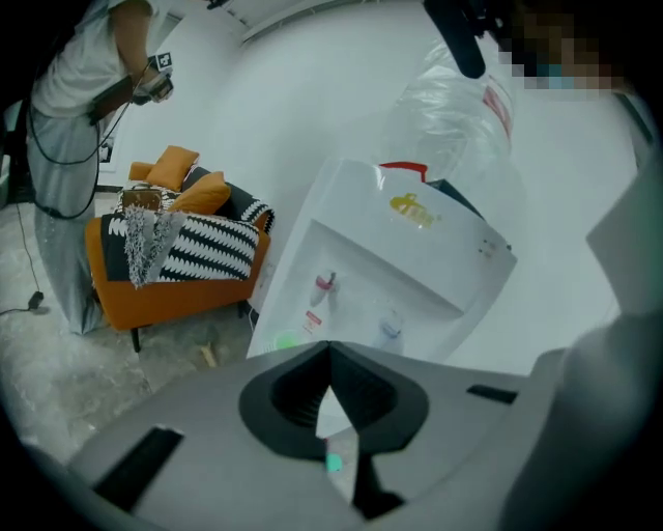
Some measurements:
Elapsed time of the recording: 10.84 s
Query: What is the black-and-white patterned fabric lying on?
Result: It is draped over the orange sofa.
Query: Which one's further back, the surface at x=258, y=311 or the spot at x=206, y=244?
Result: Out of the surface at x=258, y=311 and the spot at x=206, y=244, the one further from the camera is the surface at x=258, y=311.
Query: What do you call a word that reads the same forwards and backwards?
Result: A palindrome
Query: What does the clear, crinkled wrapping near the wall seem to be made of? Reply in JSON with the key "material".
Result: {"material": "plastic"}
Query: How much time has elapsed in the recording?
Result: 10.84 s
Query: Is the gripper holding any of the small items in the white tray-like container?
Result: No, the small items in the white container are not in the gripper's grasp.
